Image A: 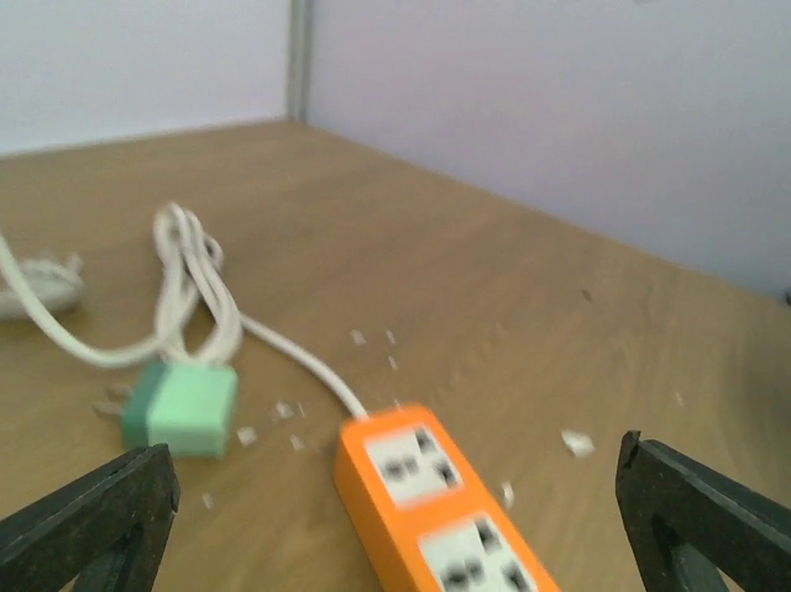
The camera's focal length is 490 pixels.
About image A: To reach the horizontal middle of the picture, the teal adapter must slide right.
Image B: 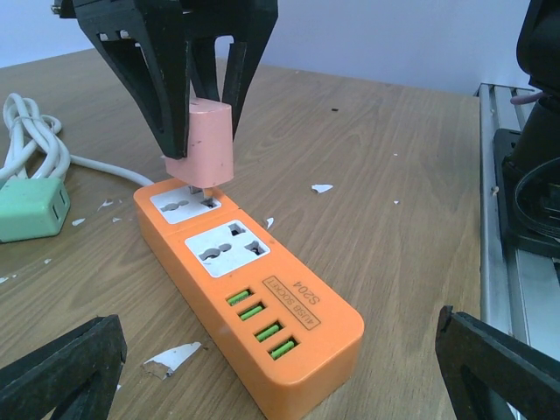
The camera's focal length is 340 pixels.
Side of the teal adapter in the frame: left.
